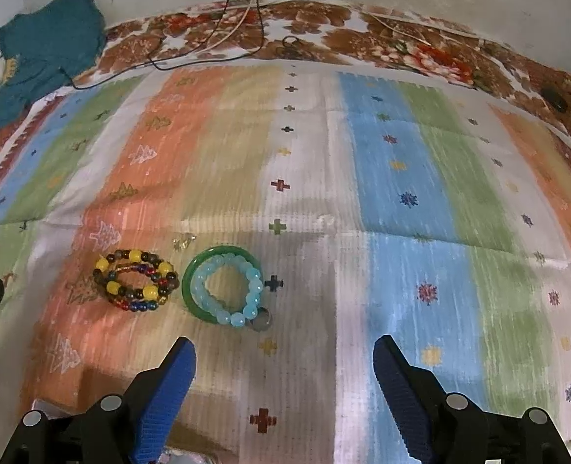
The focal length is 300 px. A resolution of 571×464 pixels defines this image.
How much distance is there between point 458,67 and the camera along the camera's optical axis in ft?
1.883

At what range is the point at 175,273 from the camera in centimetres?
26.2

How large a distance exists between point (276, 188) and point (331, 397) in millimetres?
211

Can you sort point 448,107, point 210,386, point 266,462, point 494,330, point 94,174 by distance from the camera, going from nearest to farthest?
1. point 266,462
2. point 210,386
3. point 494,330
4. point 94,174
5. point 448,107

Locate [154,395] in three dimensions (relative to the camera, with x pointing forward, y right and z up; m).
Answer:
(0.074, -0.039, -0.047)

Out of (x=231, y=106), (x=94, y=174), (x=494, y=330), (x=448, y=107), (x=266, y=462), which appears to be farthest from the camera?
(x=448, y=107)

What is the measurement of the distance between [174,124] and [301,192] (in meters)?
0.229

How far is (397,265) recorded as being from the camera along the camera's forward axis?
0.864 feet

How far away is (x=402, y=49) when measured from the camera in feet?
1.952

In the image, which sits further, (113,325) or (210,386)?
(113,325)

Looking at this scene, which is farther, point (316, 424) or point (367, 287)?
point (367, 287)

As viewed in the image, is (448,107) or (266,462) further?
(448,107)

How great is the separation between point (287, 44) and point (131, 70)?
1.151 feet

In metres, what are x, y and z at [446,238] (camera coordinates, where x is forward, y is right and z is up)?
(0.287, 0.169, -0.003)

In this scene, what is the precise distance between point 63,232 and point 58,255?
3.1 centimetres

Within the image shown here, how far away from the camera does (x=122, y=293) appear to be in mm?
241

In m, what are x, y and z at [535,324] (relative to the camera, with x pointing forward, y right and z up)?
(0.228, 0.267, -0.089)

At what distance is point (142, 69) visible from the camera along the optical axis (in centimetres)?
54.2

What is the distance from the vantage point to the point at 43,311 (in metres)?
0.224

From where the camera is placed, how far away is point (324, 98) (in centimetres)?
44.4

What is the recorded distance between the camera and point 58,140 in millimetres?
409

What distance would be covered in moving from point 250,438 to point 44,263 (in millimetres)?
286

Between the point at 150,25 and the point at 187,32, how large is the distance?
17.2 cm
